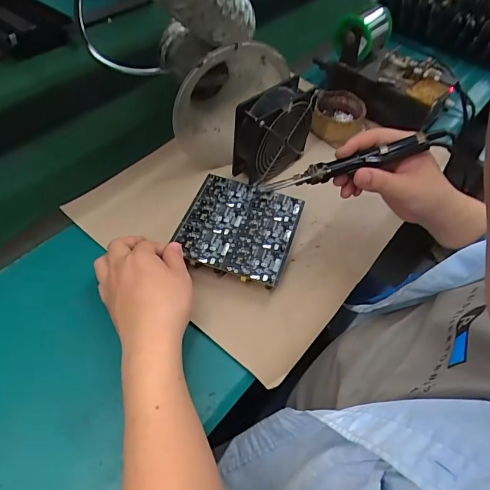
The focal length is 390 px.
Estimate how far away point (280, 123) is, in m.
0.527
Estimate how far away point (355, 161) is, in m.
0.412
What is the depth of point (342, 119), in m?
0.627
